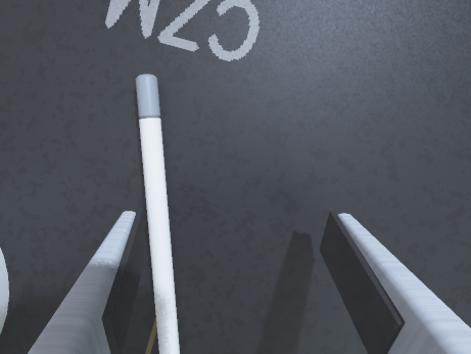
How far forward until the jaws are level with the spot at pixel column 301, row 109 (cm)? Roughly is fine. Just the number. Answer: 3
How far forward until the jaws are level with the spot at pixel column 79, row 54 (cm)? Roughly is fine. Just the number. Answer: 4
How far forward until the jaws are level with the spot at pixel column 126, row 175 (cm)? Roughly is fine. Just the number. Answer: 2
